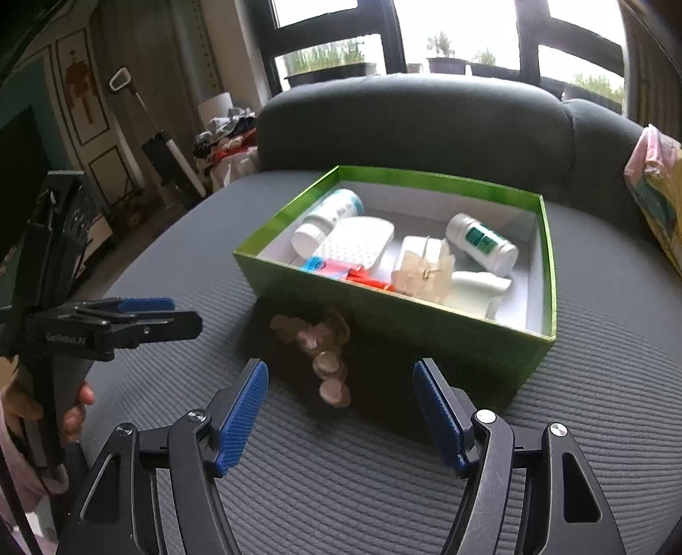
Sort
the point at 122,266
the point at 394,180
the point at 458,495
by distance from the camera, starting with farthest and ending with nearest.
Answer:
the point at 122,266
the point at 394,180
the point at 458,495

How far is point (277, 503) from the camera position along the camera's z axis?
131 mm

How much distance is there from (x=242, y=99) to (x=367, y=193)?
4.135 ft

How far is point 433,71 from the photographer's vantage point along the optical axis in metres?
0.921

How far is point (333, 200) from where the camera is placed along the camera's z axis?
320mm

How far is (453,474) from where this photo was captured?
130mm

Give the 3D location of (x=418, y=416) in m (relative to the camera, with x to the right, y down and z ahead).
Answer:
(0.056, 0.098, 0.168)

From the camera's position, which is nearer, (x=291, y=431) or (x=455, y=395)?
(x=455, y=395)

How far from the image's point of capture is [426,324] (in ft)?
0.556

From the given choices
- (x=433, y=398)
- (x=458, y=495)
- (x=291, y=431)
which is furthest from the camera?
(x=291, y=431)

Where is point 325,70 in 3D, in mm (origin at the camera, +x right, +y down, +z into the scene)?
(-79, -1034, 1059)

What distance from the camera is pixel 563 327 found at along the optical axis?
0.190 m

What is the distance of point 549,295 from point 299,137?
0.624 m

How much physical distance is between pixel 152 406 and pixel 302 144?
61.2 centimetres

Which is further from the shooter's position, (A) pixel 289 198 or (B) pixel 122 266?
(B) pixel 122 266

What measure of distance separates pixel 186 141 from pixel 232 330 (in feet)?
5.208

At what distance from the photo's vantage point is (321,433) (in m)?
0.171

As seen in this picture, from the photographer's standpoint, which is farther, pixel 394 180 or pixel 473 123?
pixel 473 123

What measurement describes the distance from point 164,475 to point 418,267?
10.96 inches

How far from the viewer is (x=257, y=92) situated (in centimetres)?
109.9

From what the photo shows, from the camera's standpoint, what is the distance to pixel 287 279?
0.224 meters

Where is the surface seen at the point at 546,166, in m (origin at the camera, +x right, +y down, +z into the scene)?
(0.376, -0.211, 0.359)

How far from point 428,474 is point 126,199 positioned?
2607 mm
